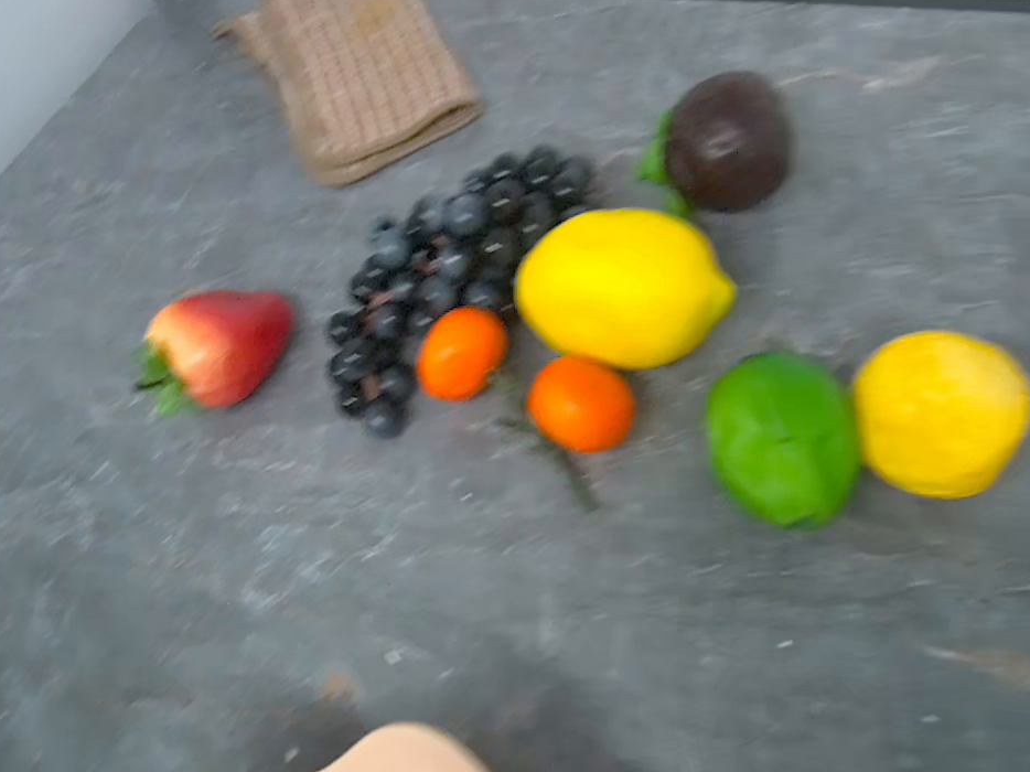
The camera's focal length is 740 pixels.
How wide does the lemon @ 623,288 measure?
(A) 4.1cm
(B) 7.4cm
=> (B) 7.4cm
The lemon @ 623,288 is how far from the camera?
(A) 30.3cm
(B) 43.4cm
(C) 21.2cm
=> (A) 30.3cm
